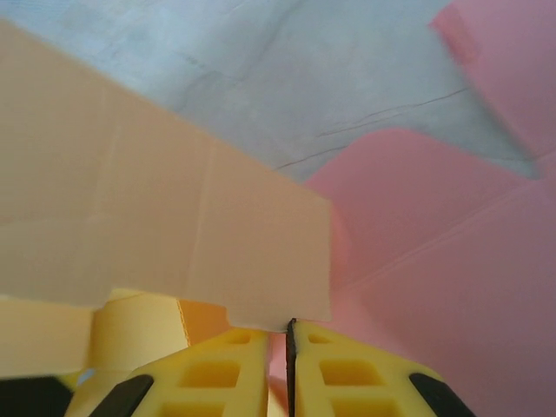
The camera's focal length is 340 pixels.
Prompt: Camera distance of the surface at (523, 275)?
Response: about 81 mm

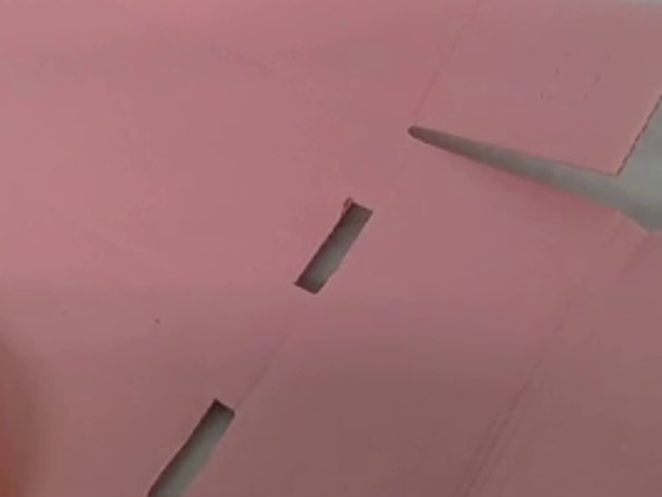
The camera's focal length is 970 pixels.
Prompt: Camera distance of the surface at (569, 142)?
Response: about 184 mm

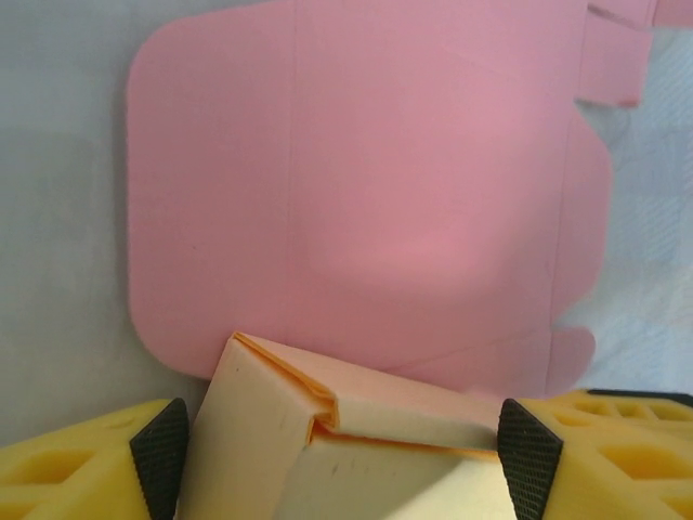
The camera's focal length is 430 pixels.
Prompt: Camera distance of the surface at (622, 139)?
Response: about 224 mm

